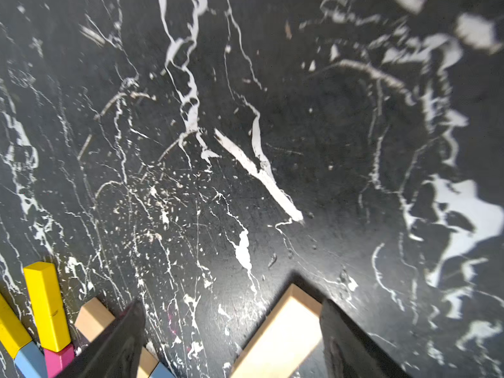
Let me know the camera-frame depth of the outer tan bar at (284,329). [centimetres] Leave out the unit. 14
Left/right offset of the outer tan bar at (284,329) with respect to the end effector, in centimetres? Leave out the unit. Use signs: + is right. 3
